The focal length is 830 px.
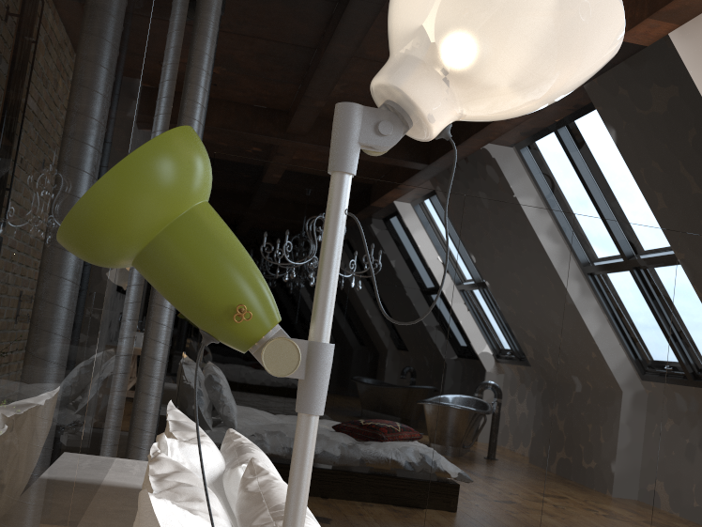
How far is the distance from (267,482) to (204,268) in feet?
3.79

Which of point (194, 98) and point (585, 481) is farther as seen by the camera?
point (585, 481)

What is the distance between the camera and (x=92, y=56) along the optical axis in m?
1.33

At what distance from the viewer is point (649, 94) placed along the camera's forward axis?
4951 millimetres

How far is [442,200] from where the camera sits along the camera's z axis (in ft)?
15.3

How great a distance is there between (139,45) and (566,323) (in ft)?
11.1

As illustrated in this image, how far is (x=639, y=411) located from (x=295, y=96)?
8.66 feet

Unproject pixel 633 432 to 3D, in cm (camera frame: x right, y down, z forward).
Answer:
(160, 96, 478)

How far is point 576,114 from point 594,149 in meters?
0.23

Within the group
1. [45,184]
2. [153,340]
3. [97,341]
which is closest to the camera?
[45,184]

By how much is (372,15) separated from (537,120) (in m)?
1.12

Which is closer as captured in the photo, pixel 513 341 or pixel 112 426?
pixel 112 426

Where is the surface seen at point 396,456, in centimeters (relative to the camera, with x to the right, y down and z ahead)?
(25, 104, 451)

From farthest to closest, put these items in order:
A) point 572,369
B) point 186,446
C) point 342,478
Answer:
point 572,369 → point 342,478 → point 186,446

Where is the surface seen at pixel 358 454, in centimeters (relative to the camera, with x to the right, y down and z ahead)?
(4, 102, 447)

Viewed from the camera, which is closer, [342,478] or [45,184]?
[45,184]

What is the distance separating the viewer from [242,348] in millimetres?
845

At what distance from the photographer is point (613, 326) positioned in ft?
15.8

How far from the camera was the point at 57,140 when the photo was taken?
3.78ft

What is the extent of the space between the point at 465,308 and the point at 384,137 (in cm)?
382

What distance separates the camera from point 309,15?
15.1ft

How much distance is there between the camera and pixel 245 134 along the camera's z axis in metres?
4.48

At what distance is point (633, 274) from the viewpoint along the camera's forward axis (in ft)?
15.9
